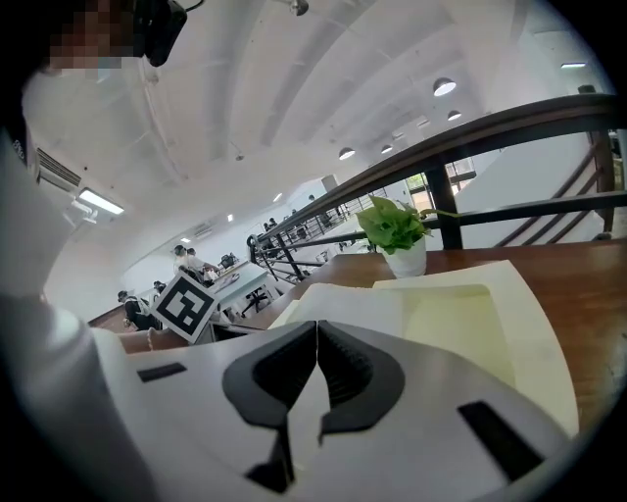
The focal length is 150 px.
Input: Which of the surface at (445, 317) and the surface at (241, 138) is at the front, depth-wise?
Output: surface at (445, 317)
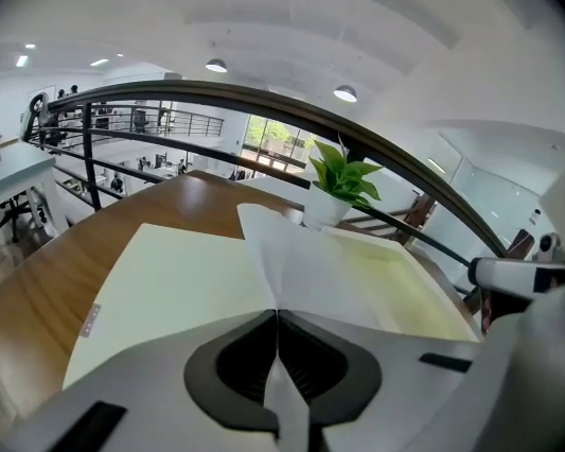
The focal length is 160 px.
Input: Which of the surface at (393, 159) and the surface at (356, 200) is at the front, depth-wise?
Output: surface at (356, 200)
